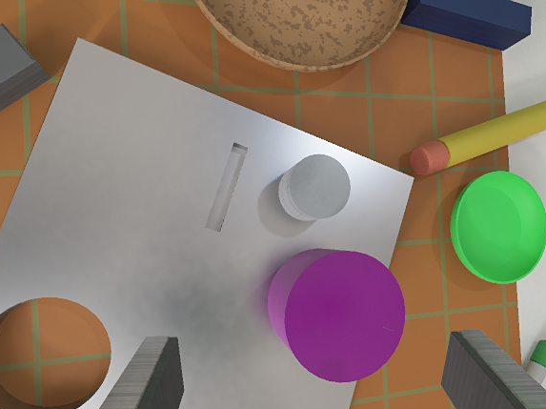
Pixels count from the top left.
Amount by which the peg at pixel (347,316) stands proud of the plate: 2.7 centimetres
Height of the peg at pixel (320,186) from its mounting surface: 1.7 centimetres
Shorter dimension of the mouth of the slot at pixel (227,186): 0.6 centimetres
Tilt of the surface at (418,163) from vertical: 0 deg
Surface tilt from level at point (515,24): 1 deg
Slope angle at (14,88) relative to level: 90 deg
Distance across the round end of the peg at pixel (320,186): 2.4 centimetres
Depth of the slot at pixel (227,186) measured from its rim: 0.5 centimetres
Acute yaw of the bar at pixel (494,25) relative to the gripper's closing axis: 6 deg
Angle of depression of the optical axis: 76 deg
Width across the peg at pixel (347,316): 4.5 centimetres
